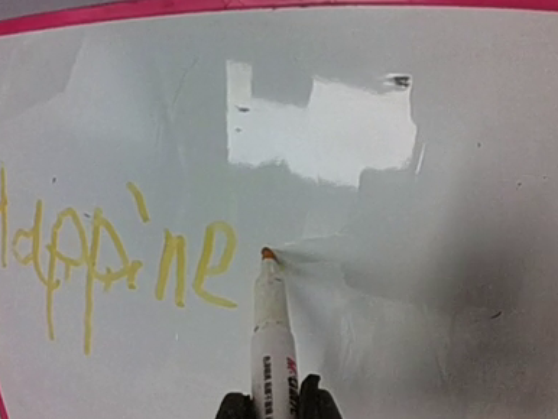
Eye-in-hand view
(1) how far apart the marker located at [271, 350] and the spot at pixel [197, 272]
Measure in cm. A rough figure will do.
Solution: roughly 6 cm
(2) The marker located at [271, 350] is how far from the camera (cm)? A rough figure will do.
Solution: roughly 11 cm
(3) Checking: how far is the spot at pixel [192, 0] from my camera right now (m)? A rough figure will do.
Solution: roughly 0.13 m
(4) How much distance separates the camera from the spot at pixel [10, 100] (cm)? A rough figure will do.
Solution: roughly 16 cm
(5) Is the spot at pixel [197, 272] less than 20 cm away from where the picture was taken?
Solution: yes
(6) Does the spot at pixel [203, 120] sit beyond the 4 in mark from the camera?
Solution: yes
